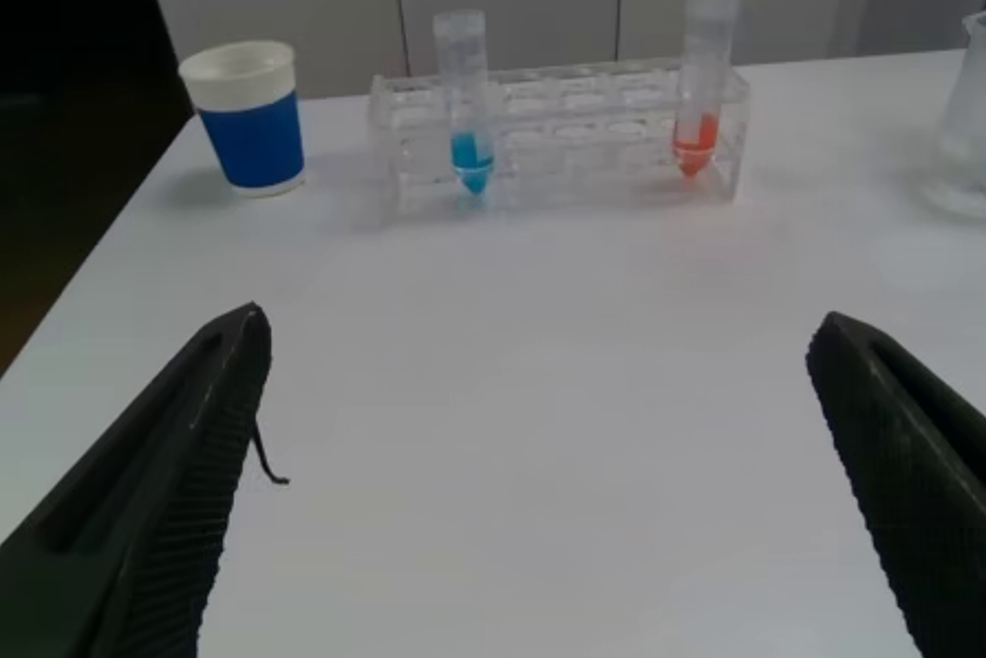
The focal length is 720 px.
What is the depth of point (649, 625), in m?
0.257
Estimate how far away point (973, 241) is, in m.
0.421
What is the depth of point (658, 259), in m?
0.429
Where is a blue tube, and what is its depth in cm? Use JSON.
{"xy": [466, 113], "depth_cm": 45.5}
